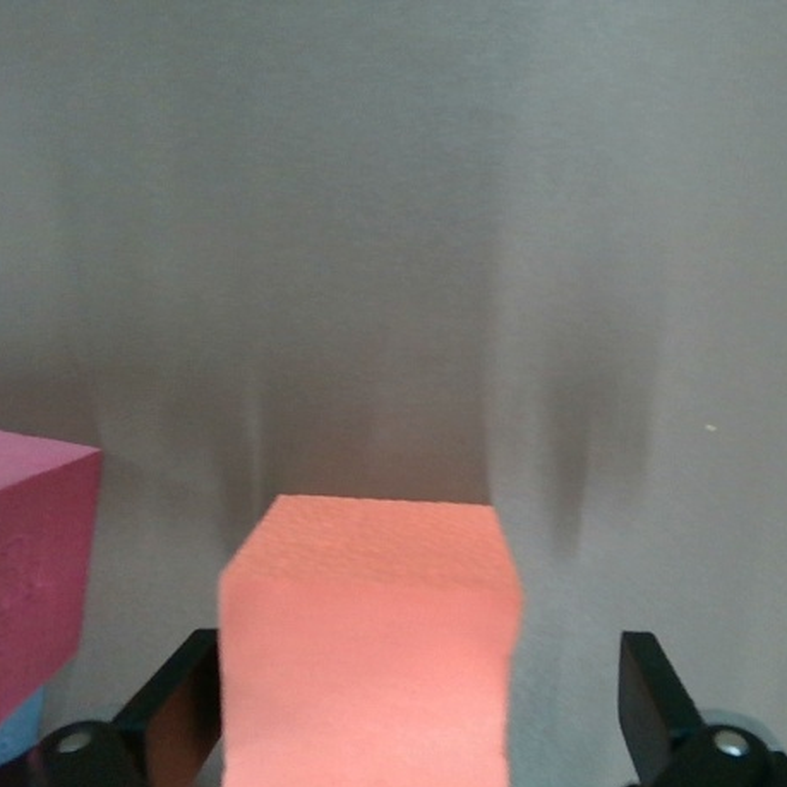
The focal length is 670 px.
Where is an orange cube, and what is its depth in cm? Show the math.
Position in the image: (367, 652)
Edge pixels: (220, 659), (510, 659)
Size in pixels = 510 - 220 = 290 px
Physical size ≈ 5.4 cm
Distance = focal length * physical size / size in pixels = 670 * 5.4 / 290 = 12.5 cm
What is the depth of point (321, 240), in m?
0.176
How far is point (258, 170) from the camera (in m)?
0.173
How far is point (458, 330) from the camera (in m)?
0.182
